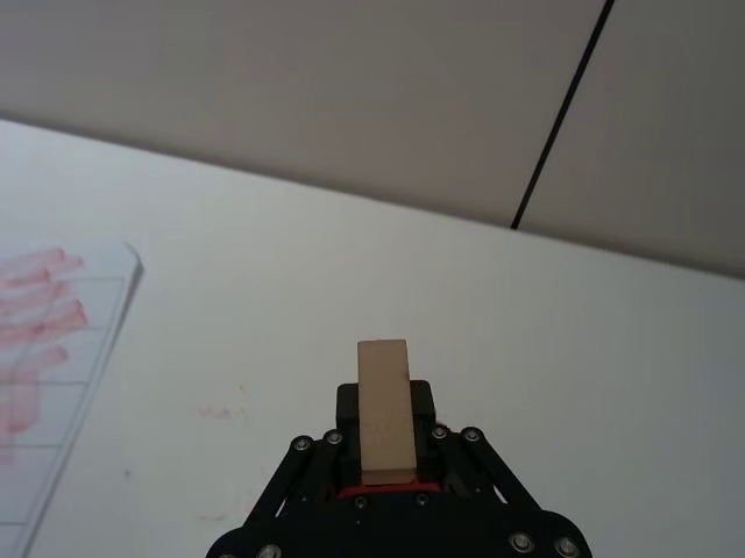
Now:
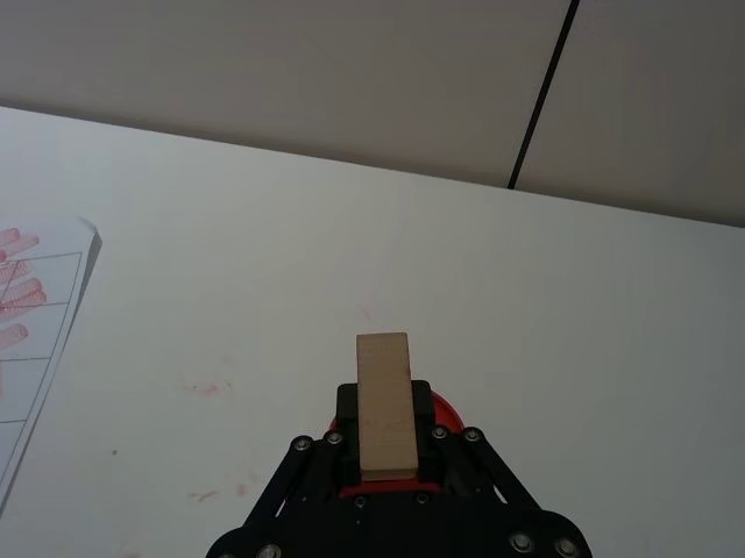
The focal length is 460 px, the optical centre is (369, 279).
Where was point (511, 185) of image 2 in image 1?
[514, 225]
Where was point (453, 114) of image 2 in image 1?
[463, 158]
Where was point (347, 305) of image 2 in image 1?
[357, 334]
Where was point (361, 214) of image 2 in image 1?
[371, 247]
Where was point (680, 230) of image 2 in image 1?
[670, 277]
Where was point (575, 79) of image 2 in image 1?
[579, 134]
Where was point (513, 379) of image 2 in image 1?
[515, 413]
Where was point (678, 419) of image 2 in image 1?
[669, 457]
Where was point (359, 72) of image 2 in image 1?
[377, 114]
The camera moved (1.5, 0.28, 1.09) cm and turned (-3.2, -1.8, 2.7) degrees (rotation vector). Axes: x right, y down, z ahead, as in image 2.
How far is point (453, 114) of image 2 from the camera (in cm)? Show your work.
Match in image 1: (463, 158)
Lens distortion: small
Corrected for the turn = (463, 158) rotated by (3.2, 1.8, -2.7) degrees = (473, 124)
Disparity in x = 473 - 453 = 20 px
Pixels from centre = 473 - 369 = 104 px
Depth = (focal length * move right - pixels from centre * move ahead) / disparity = (460 * 1.5 - 104 * 1.09) / 20 = (690 - 113.36) / 20 = 576.64 / 20 = 28.8 cm
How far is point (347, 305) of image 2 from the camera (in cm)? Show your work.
Match in image 1: (357, 334)
Lens distortion: small
Corrected for the turn = (357, 334) rotated by (3.2, 1.8, -2.7) degrees = (373, 308)
Disparity in x = 373 - 347 = 26 px
Pixels from centre = 373 - 369 = 4 px
Depth = (focal length * move right - pixels from centre * move ahead) / disparity = (460 * 1.5 - 4 * 1.09) / 26 = (690 - 4.36) / 26 = 685.64 / 26 = 26.4 cm
